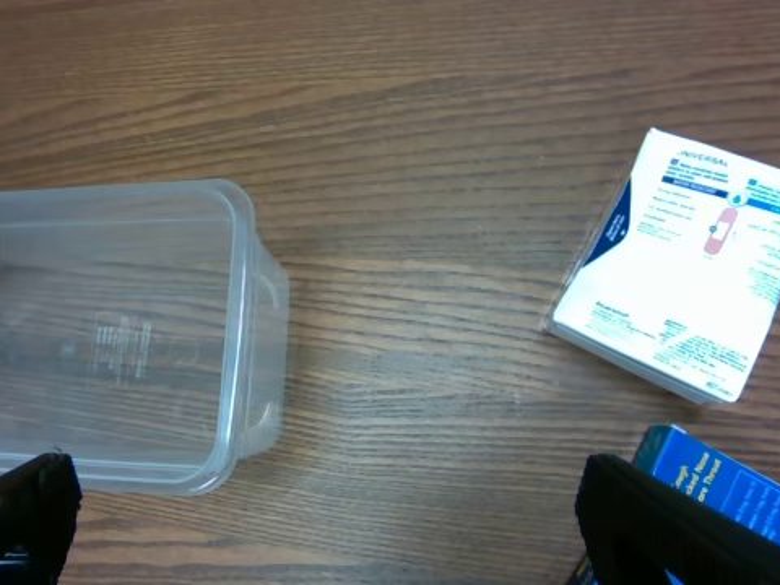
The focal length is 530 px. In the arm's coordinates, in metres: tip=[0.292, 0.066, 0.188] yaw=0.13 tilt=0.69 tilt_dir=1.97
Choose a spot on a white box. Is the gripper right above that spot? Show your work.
White box: at (697, 267)
Spot straight below the gripper: (400, 440)
Offset right in the picture ≈ 0.137 m
Offset up in the picture ≈ 0.078 m
Picture right, in the arm's axes = (cos(yaw), sin(yaw)) = (cos(0.13), sin(0.13)) = (0.992, 0.130)
Picture up, in the arm's axes = (-sin(yaw), cos(yaw)) = (-0.130, 0.992)
Move = offset right × picture right + offset up × picture up = 0.137 × (0.992, 0.130) + 0.078 × (-0.130, 0.992) = (0.126, 0.095) m
Goal = tip + move = (0.292, 0.066) + (0.126, 0.095) = (0.418, 0.161) m
Distance to move = √(0.126² + 0.095²) = 0.158 m
Lined up (within 0.02 m)? 0.158 ≥ 0.02, so no
